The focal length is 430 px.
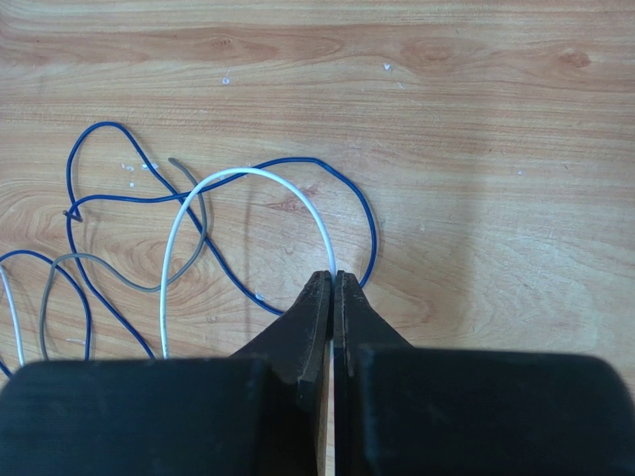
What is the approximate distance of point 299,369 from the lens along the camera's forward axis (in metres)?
0.067

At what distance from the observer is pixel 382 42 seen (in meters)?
0.160

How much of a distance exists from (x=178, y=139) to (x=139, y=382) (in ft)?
0.574

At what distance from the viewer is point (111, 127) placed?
0.204m

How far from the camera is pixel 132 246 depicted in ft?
0.678

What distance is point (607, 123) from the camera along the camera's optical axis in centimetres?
13.8

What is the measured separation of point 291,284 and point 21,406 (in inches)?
5.85

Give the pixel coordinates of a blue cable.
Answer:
(311,159)

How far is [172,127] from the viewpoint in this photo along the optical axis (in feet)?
0.634

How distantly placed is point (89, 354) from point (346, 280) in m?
0.161

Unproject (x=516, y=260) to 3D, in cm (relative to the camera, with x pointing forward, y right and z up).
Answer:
(15.1, 7.2, -0.8)

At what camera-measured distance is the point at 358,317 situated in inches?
3.99

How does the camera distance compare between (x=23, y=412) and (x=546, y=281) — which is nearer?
(x=23, y=412)

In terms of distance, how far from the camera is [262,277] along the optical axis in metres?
0.185

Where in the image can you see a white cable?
(219, 174)

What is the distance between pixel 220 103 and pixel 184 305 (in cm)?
9.3

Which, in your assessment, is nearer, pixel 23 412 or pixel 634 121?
pixel 23 412

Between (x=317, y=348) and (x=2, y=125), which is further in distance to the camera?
(x=2, y=125)

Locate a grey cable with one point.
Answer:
(92,258)

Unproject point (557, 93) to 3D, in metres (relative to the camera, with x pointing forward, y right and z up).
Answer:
(0.142, 0.083, 0.050)
